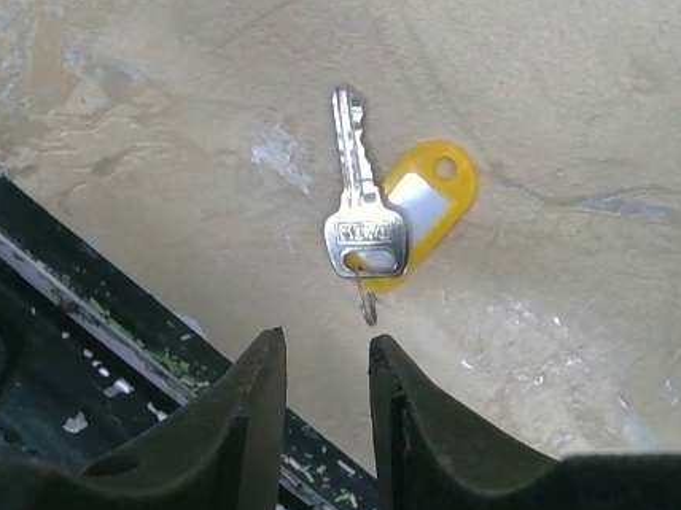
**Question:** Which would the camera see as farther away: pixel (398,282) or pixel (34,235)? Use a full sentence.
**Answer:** Of pixel (398,282) and pixel (34,235), the more remote from the camera is pixel (34,235).

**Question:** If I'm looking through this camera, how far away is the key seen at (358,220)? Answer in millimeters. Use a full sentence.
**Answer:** The key seen at (358,220) is at a depth of 181 millimetres.

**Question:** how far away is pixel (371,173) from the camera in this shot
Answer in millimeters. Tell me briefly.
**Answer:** The scene depth at pixel (371,173) is 175 millimetres.

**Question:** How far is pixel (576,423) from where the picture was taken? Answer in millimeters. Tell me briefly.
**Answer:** Pixel (576,423) appears at a camera distance of 183 millimetres.

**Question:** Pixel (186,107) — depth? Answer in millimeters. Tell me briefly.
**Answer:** The distance between the lens and pixel (186,107) is 184 millimetres.

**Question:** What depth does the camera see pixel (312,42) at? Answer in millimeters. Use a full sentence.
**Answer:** Relative to the camera, pixel (312,42) sits at a depth of 168 millimetres.

